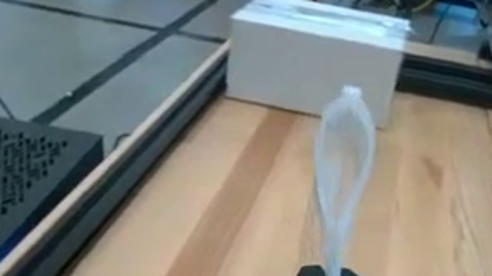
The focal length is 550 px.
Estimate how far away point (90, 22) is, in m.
2.77
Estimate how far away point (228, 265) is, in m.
0.34
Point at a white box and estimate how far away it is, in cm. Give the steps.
Location: (310, 47)
Opposite edges: (232, 42), (396, 74)
Apparent span = √((396 - 232)² + (74 - 42)²) = 167 px
Real span ≈ 15.1 cm
Distance from the camera = focal length × real span / apparent span = 550 × 15.1 / 167 = 49.7 cm
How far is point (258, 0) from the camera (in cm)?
54.0
